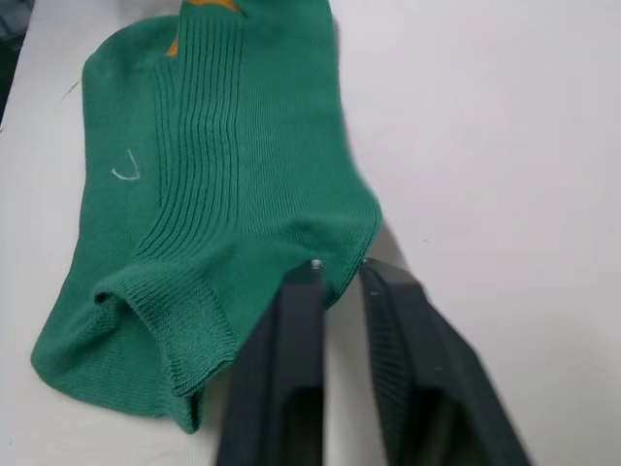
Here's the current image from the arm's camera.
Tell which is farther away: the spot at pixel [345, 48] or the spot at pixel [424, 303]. the spot at pixel [345, 48]
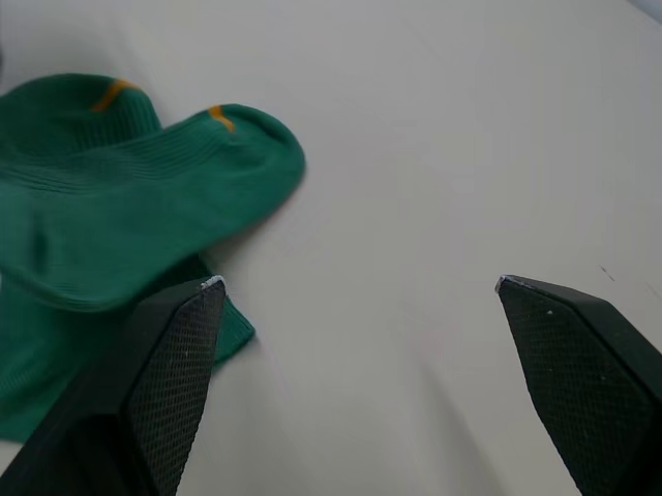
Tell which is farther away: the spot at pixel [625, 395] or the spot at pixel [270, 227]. the spot at pixel [270, 227]
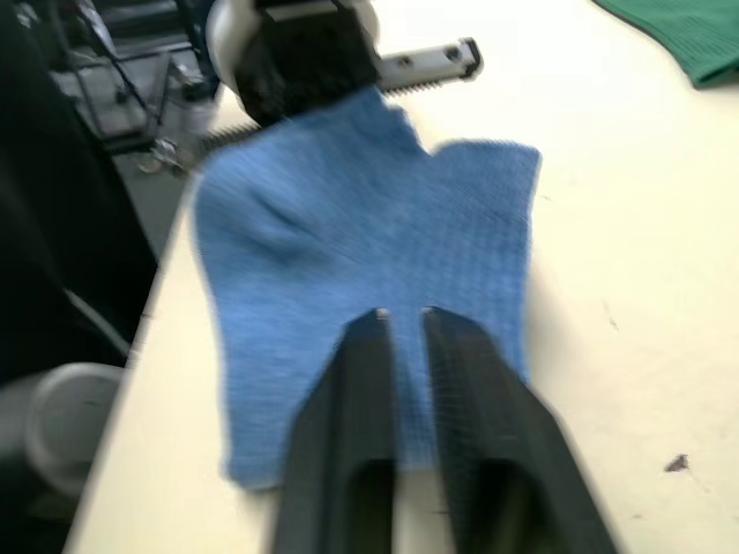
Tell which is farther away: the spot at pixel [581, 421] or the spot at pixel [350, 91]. the spot at pixel [350, 91]
